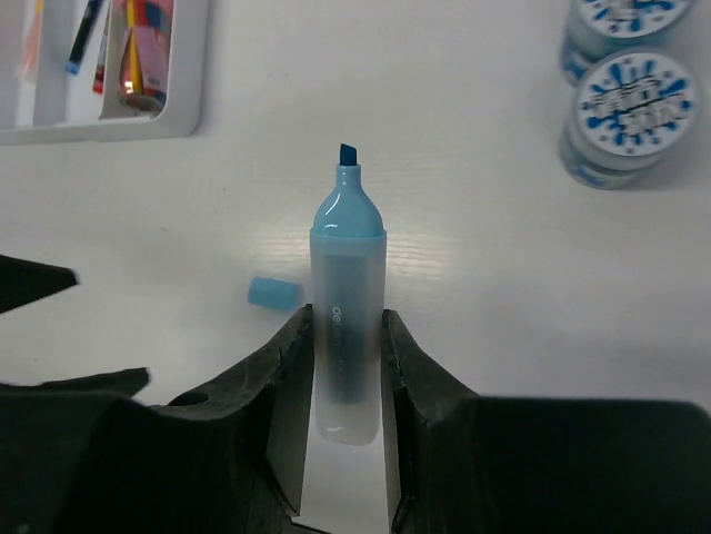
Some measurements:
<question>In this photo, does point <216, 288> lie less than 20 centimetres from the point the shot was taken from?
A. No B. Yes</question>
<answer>A. No</answer>
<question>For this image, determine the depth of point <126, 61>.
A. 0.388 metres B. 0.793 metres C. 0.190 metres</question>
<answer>A. 0.388 metres</answer>
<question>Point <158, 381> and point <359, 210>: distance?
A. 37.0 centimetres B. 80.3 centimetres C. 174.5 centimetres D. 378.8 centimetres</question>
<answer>A. 37.0 centimetres</answer>
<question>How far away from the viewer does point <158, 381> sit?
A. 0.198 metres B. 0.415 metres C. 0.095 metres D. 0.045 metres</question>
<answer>B. 0.415 metres</answer>
